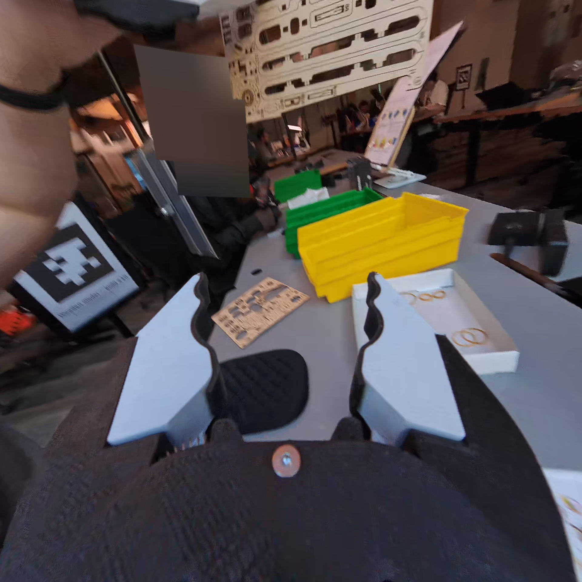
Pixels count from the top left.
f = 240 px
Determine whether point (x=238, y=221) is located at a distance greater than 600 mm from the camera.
yes
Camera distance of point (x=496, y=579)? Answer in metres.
Maybe 0.037 m.
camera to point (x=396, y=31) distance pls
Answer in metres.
The depth is 0.167 m.
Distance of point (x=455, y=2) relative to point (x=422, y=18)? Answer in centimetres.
The distance is about 789.0 cm.
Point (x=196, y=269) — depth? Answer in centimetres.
Around 75.5 cm.
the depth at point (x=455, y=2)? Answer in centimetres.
Somewhere near 482.4 cm.
